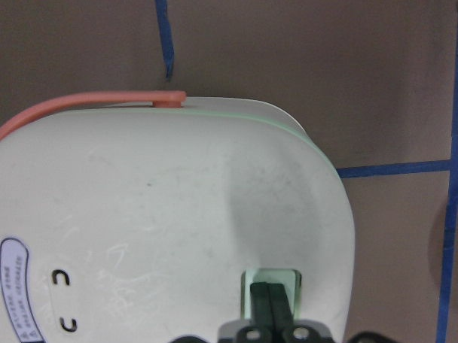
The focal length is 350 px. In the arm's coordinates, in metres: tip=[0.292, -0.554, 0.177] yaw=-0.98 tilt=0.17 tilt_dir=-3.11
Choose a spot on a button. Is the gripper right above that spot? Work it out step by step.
Button: at (271, 275)
Spot straight below the gripper: (273, 195)
Gap right in the picture ≈ 0.002 m
Gap up in the picture ≈ 0.021 m, after correcting for the viewing angle (in raw pixels, the point is below the landing spot)
Picture right, in the arm's axes = (cos(yaw), sin(yaw)) = (cos(-0.98), sin(-0.98)) = (0.557, -0.830)
Picture up, in the arm's axes = (-sin(yaw), cos(yaw)) = (0.830, 0.557)
Move = gap right × picture right + gap up × picture up = 0.002 × (0.557, -0.830) + 0.021 × (0.830, 0.557) = (0.019, 0.010) m
New position = tip + move = (0.292, -0.554) + (0.019, 0.010) = (0.311, -0.544) m
Distance to move = √(0.019² + 0.010²) = 0.021 m
Lined up (within 0.02 m)? 0.021 ≥ 0.02, so no
